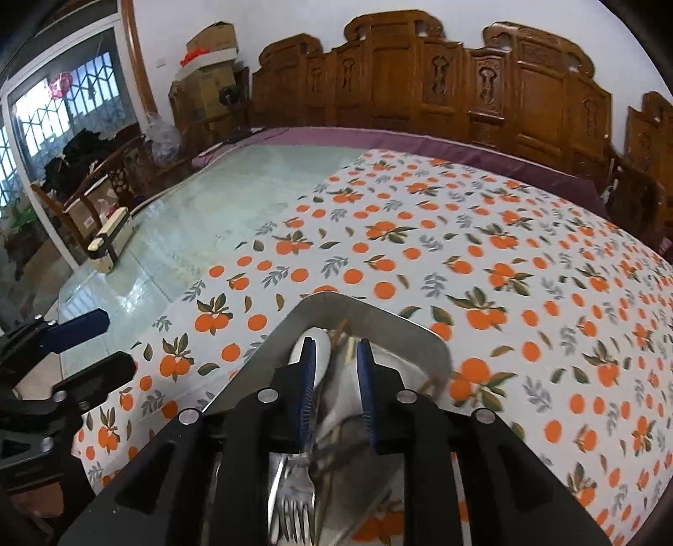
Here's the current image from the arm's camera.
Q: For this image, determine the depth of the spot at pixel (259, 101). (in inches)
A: Around 56.5 inches.
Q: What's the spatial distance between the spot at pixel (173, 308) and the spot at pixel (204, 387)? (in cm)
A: The distance is about 13.1 centimetres.
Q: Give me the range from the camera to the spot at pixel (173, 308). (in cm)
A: Around 28.8 centimetres.
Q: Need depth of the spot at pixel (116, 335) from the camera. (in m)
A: Depth: 0.278 metres.
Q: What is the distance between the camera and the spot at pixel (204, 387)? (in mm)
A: About 212 millimetres.
